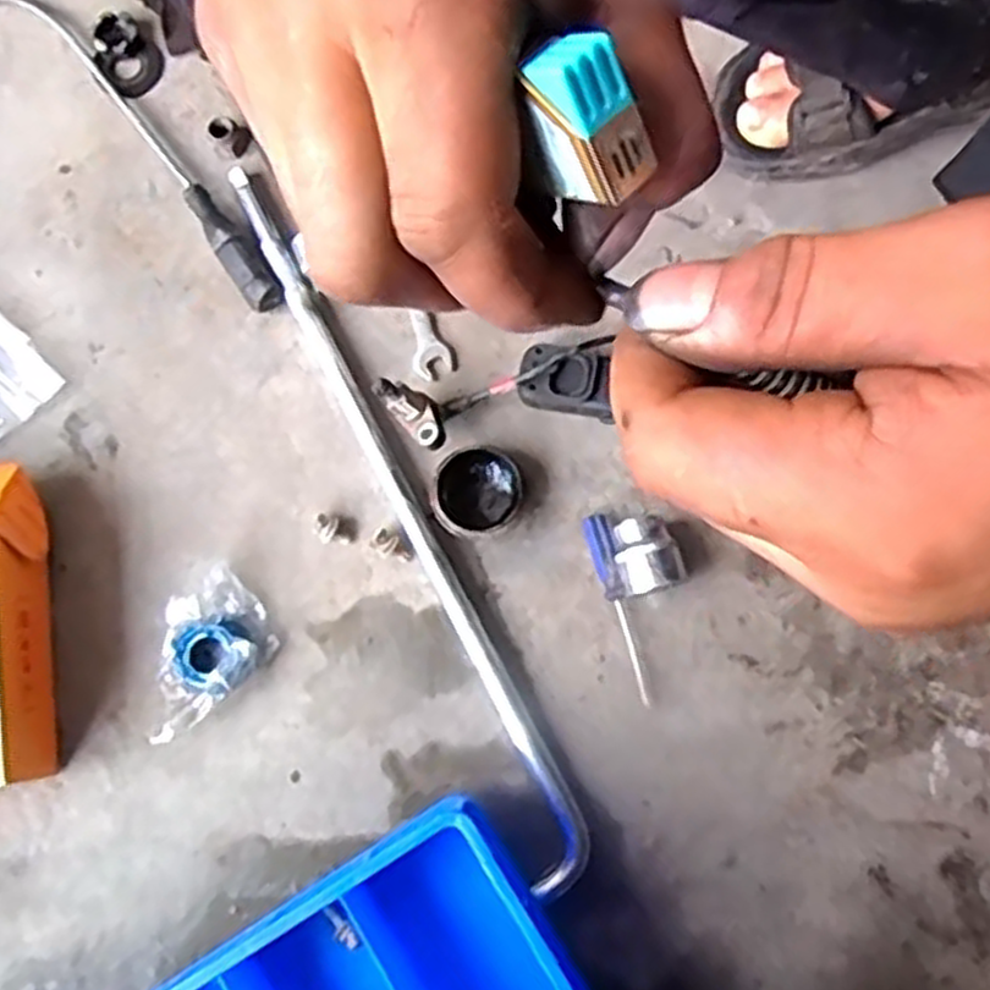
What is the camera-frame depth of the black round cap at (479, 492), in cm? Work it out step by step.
Edge pixels: (432, 493), (526, 493)
Real size across the line of sight ~ 5.9 cm
Apparent size = 526 - 432 = 94 px
Focal length ~ 930 px
Distance from the camera = focal length * real size / apparent size = 930 * 5.9 / 94 = 58.4 cm
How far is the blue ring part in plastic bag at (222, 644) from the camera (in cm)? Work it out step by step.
Edge pixels: (149, 739), (275, 632)
Real size across the line of sight ~ 9.9 cm
Apparent size = sqrt((275 - 149)**2 + (739 - 632)**2) = 165 px
Distance from the camera = focal length * real size / apparent size = 930 * 9.9 / 165 = 55.8 cm
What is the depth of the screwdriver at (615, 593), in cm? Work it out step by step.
Edge pixels: (597, 513), (645, 706)
Real size across the line of sight ~ 12.1 cm
Apparent size = sqrt((645 - 597)**2 + (706 - 513)**2) = 199 px
Distance from the camera = focal length * real size / apparent size = 930 * 12.1 / 199 = 56.5 cm
